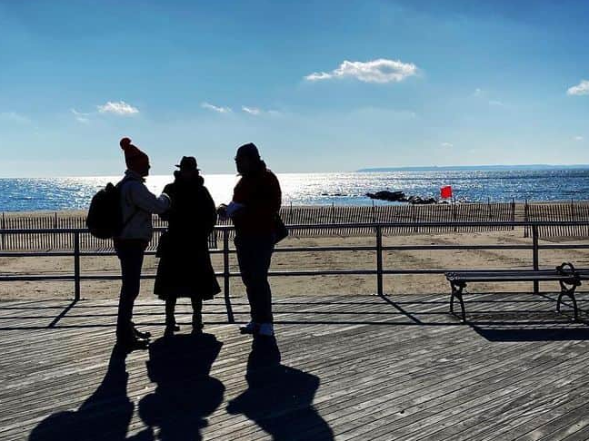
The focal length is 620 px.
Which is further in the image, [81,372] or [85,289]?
[85,289]

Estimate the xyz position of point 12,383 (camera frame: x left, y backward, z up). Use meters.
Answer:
(2.12, -4.46, -1.23)

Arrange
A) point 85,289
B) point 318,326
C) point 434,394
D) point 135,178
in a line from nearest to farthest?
point 434,394 < point 135,178 < point 318,326 < point 85,289

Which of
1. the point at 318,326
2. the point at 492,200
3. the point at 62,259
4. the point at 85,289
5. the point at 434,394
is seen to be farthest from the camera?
the point at 492,200

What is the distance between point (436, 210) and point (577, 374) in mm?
40809

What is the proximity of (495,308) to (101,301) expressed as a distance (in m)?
4.84

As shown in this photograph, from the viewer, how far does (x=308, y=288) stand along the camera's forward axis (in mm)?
12712

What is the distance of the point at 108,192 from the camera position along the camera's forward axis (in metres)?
5.24

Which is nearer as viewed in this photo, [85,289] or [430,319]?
[430,319]

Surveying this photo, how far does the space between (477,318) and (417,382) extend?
2.47m

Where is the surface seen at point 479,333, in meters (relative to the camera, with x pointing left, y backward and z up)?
(-1.76, -6.25, -1.10)

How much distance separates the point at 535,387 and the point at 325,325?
2.35 m

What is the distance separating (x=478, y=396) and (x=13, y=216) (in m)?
49.1

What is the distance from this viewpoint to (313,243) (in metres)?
22.7

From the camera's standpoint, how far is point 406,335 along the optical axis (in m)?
6.11

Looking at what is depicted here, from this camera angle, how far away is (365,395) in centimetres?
437

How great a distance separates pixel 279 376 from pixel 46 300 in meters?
4.51

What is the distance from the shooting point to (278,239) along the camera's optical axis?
6108 millimetres

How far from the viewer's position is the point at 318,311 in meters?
7.23

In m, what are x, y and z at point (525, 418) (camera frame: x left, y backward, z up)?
(-1.40, -3.99, -1.22)

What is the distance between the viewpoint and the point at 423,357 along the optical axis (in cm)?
533

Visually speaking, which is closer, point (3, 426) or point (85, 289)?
point (3, 426)

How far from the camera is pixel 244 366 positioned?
197 inches
